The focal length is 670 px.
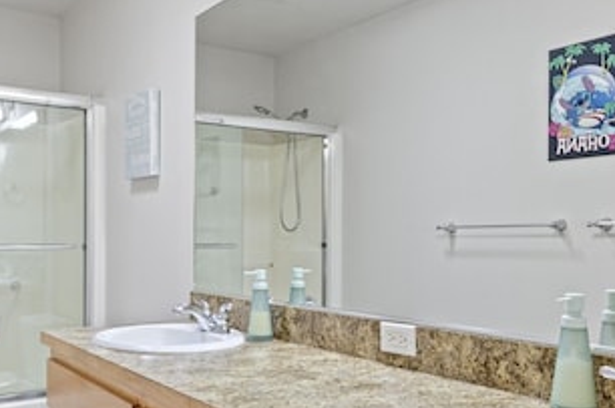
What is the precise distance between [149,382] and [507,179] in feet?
2.85

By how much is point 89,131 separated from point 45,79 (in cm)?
75

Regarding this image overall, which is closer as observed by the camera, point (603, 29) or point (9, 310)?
point (603, 29)

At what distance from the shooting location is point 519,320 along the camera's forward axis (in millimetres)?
1362

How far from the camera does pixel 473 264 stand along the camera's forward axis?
1.47 meters

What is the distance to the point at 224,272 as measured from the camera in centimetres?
232

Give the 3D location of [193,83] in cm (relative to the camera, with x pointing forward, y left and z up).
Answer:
(240, 41, 43)

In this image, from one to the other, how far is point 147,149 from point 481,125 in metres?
1.56

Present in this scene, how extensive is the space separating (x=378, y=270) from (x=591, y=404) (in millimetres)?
668

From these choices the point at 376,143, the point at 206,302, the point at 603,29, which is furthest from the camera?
the point at 206,302

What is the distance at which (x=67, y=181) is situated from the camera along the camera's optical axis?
10.8 feet

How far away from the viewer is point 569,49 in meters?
1.32

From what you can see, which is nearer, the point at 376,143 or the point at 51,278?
the point at 376,143

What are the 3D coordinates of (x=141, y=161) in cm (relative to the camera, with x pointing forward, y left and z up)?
(271, 69, 17)

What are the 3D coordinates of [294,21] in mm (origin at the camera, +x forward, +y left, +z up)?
(2000, 43, 541)

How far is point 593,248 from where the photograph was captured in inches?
49.6

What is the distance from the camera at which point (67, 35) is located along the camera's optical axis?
3643 mm

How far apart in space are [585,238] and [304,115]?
37.0 inches

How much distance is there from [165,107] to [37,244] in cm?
119

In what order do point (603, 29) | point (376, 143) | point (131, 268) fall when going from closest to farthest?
point (603, 29), point (376, 143), point (131, 268)

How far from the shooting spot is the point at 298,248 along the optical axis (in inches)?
78.4

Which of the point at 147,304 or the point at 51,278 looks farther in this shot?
the point at 51,278

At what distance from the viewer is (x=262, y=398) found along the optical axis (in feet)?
4.02
